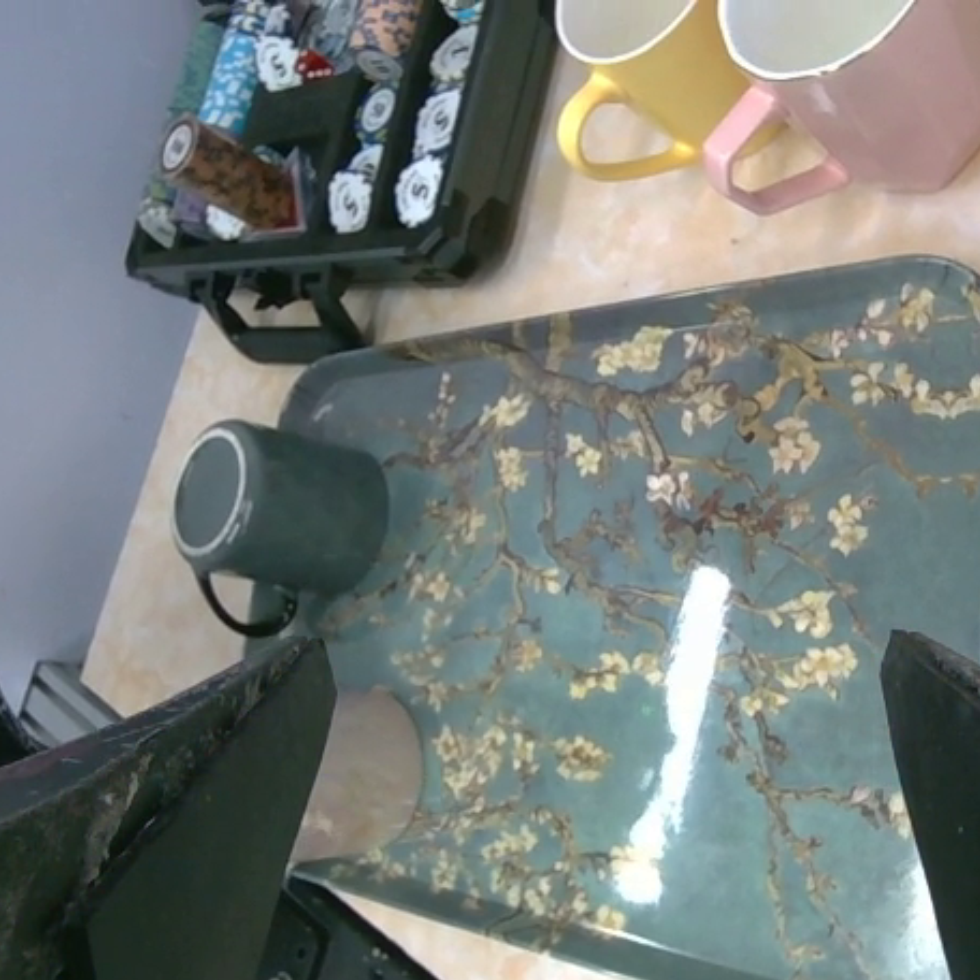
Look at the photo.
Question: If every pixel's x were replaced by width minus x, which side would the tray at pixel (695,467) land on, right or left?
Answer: left

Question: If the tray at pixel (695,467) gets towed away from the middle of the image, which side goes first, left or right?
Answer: right

